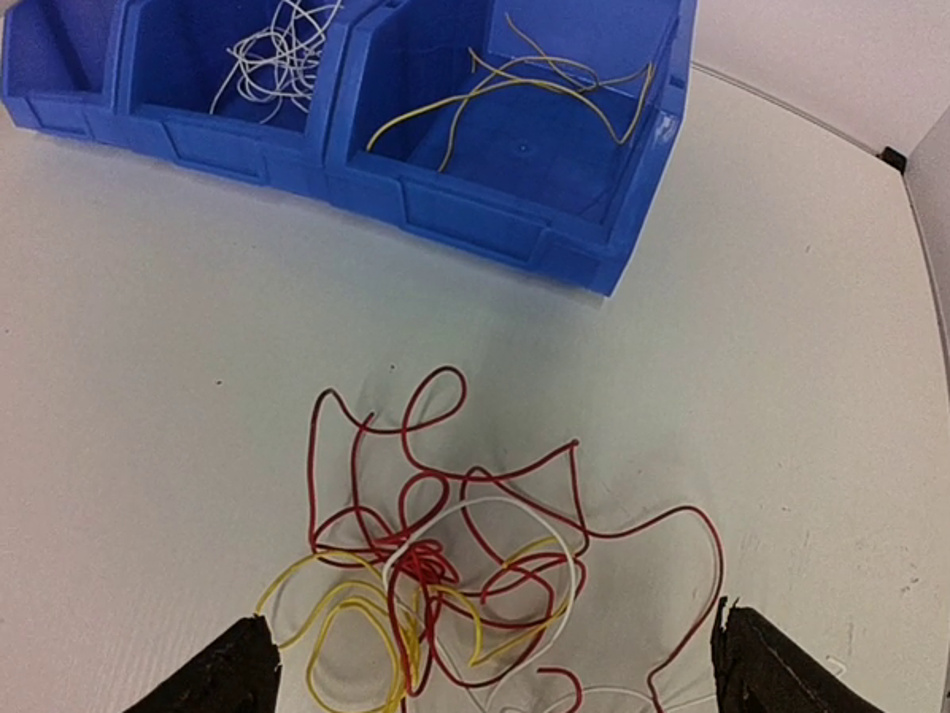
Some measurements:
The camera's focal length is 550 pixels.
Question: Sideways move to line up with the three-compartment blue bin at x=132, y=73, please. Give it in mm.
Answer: left by 206 millimeters

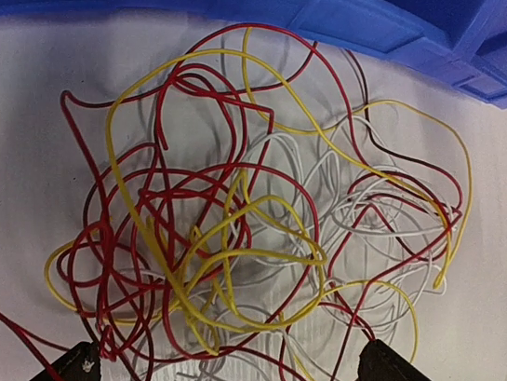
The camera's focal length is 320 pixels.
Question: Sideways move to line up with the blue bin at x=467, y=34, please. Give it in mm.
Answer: right by 140 millimeters

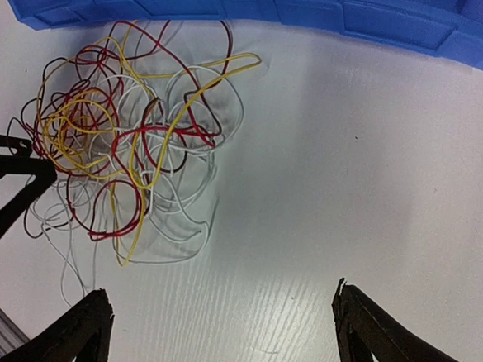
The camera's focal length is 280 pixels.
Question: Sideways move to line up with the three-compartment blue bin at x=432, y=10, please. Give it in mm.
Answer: right by 121 millimeters

